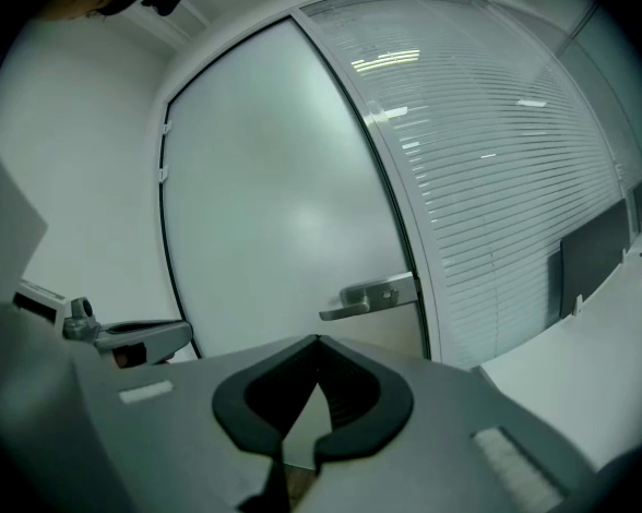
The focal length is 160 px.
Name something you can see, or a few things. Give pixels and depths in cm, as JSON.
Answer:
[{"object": "handle", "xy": [368, 297], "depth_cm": 35.4}]

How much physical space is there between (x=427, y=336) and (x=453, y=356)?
0.316 feet

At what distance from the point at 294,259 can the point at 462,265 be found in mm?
399

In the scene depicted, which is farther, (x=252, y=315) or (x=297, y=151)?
(x=252, y=315)

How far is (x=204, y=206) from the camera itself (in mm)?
494

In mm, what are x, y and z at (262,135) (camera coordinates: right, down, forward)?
(-176, -367, 419)

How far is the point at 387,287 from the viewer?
13.53 inches

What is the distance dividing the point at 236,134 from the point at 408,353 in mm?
833

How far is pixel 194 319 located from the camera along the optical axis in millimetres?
551

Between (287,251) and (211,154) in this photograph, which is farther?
(211,154)

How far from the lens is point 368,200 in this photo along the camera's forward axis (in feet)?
1.18

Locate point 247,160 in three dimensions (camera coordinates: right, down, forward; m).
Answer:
(-0.224, -0.292, 0.437)

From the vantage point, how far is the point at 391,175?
320 mm

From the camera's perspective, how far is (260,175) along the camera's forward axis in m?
0.43

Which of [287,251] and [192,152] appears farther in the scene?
[192,152]

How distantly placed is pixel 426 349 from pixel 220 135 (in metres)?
0.93

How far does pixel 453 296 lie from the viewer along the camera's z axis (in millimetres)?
309

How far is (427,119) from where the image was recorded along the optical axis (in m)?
0.29
